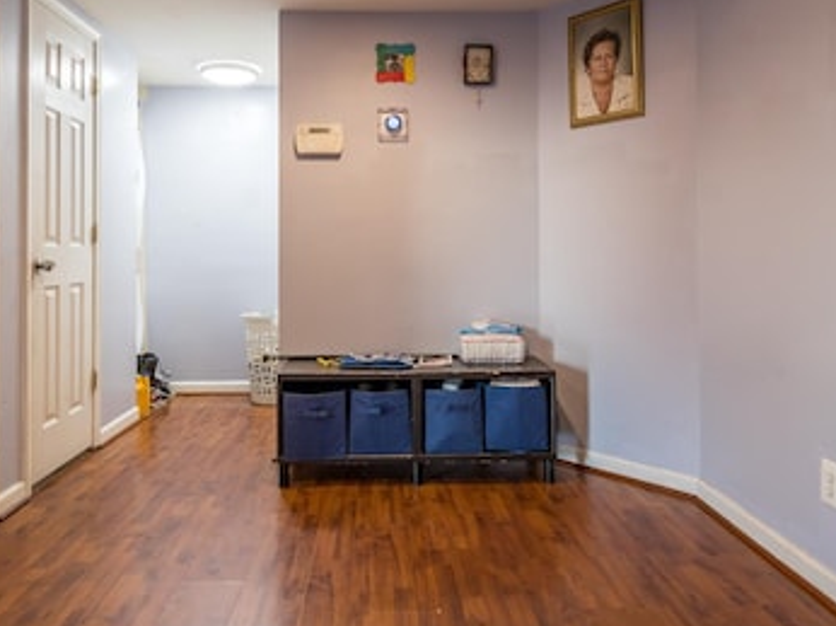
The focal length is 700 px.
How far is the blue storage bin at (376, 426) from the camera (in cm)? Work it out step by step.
Edges: (380, 389), (380, 456)
Actual size ~ 28.4 cm
Size in the image = 456 - 389 = 67 px
Depth = focal length * actual size / size in the image = 700 * 28.4 / 67 = 296.7 cm
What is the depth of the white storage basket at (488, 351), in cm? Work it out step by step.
Edges: (459, 349), (526, 349)
Actual size ~ 30.8 cm
Size in the image = 526 - 459 = 67 px
Depth = focal length * actual size / size in the image = 700 * 30.8 / 67 = 321.8 cm
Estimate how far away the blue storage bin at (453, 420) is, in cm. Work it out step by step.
Edges: (451, 385), (451, 455)
Actual size ~ 29.9 cm
Size in the image = 455 - 385 = 70 px
Depth = focal length * actual size / size in the image = 700 * 29.9 / 70 = 299.0 cm
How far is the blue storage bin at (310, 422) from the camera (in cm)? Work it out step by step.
Edges: (314, 391), (314, 461)
Actual size ~ 29.6 cm
Size in the image = 461 - 391 = 70 px
Depth = focal length * actual size / size in the image = 700 * 29.6 / 70 = 296.0 cm
